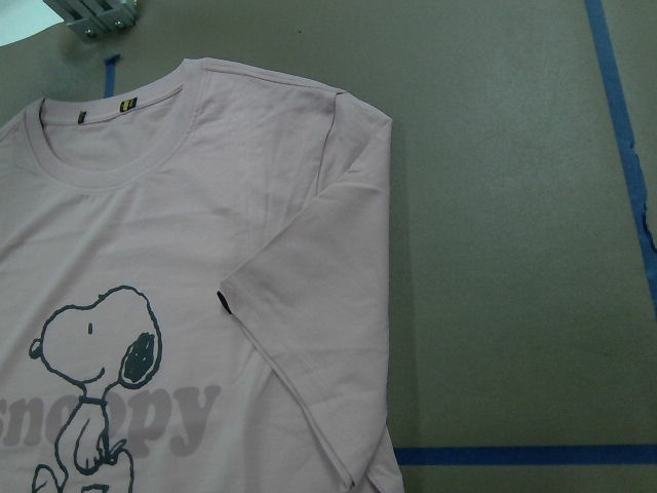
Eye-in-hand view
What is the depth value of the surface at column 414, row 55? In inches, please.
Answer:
I'd say 14 in.
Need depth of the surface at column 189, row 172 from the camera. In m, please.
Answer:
Roughly 0.38 m.
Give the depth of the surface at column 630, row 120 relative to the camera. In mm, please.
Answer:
Approximately 299 mm.
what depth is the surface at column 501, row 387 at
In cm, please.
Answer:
Roughly 28 cm from the viewpoint.
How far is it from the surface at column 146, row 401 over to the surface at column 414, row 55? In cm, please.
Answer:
approx 32 cm
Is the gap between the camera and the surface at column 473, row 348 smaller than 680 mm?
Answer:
Yes.
